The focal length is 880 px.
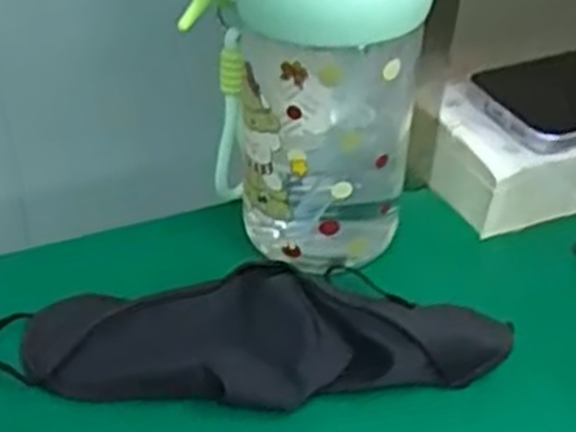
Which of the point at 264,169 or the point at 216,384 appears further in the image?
the point at 264,169

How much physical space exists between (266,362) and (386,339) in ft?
0.176

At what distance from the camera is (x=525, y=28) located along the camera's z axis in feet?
1.749

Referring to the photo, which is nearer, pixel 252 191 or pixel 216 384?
pixel 216 384

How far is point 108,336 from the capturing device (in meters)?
0.387

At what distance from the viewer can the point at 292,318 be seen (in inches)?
15.84

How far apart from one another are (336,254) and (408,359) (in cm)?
10.2

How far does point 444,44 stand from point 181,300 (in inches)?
7.42

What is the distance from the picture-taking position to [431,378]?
0.400 meters

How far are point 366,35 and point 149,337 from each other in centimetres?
15.9

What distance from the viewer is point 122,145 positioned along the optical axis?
82.4cm

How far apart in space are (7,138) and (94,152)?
0.083m

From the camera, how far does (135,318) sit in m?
0.389

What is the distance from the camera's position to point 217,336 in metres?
0.391

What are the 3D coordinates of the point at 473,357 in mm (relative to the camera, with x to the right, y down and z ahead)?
(79, 62, 398)

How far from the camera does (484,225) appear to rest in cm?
49.5

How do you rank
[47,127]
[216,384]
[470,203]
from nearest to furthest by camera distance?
[216,384] < [470,203] < [47,127]

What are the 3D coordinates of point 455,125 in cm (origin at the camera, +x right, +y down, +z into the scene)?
(8.9, -4.9, 50.4)

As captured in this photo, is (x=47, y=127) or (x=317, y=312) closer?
(x=317, y=312)

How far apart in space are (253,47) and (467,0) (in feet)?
0.477

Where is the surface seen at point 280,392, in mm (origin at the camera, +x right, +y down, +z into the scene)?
(-4, 77, 387)

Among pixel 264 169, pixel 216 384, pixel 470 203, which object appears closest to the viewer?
pixel 216 384

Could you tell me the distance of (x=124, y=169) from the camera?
0.845m
